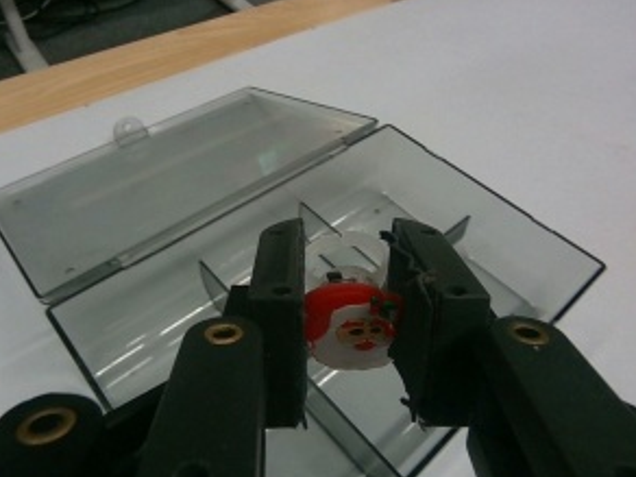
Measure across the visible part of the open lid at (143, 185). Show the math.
Actual size ≈ 20.5 cm
Edges: (12, 251), (310, 102)
Size in the image = sqrt((310 - 12)^2 + (251 - 102)^2) = 333 px
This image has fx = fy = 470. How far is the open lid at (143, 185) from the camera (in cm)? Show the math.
Depth = focal length * actual size / size in the image = 470 * 20.5 / 333 = 28.9 cm
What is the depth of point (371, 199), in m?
0.272
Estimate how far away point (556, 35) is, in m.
0.424
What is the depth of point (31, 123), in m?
0.301
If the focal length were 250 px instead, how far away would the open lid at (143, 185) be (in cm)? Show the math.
Depth = focal length * actual size / size in the image = 250 * 20.5 / 333 = 15.4 cm
